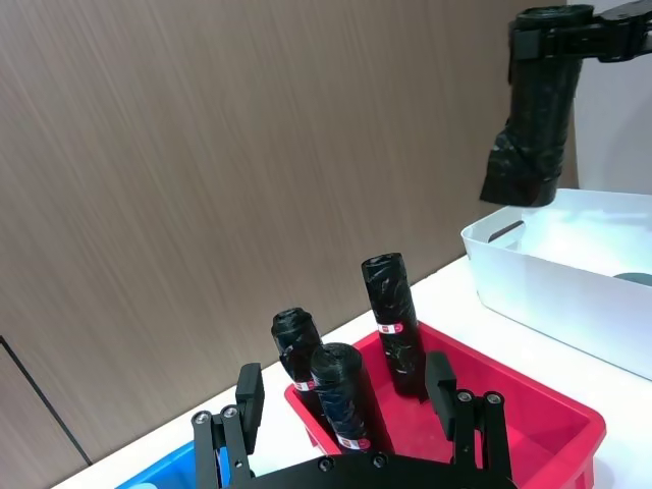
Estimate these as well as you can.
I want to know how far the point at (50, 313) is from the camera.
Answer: 46.4 cm
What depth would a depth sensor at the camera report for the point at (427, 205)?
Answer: 68.7 cm
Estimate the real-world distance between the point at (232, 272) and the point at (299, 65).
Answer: 29.6 cm
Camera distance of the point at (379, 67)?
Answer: 59.6 cm
